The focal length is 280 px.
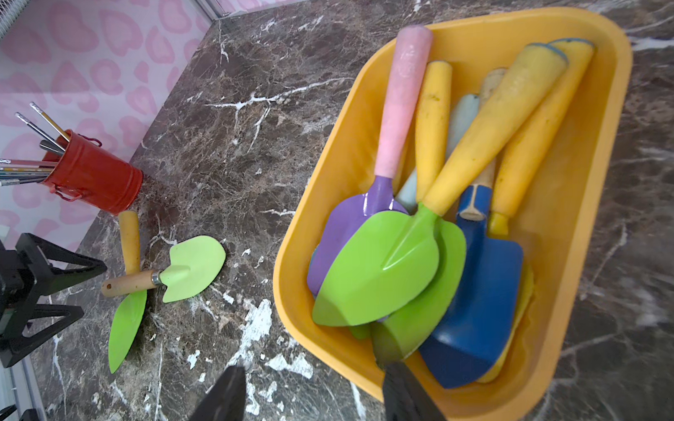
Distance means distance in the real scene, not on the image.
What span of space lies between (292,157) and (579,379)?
0.298m

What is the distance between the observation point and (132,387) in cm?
30.3

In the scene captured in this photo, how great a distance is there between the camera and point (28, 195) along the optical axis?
459 millimetres

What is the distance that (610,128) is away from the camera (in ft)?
0.516

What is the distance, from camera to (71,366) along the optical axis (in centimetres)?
36.6

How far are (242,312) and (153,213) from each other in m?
0.264

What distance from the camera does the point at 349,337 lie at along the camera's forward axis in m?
0.208

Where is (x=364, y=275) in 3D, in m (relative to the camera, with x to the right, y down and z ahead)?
(0.019, 0.045, 0.211)

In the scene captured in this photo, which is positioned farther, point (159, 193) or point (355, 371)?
point (159, 193)

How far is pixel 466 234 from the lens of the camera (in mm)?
203

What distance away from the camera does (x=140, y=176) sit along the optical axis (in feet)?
1.587

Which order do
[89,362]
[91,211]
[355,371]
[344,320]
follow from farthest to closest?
[91,211] > [89,362] > [344,320] > [355,371]

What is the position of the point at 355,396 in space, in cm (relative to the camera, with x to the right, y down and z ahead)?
(1.4, 13.2, 21.1)

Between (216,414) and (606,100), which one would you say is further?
(606,100)

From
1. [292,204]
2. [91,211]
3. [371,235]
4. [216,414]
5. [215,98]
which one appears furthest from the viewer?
[91,211]

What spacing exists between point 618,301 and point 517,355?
0.224 ft

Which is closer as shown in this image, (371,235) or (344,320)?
(344,320)

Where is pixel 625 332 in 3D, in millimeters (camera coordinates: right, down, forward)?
(162, 65, 174)

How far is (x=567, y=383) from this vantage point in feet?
0.569

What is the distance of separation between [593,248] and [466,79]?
14.7 centimetres

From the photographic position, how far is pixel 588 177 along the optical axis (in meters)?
0.152

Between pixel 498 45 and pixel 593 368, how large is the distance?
0.206 metres

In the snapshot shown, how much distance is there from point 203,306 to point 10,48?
1.702ft
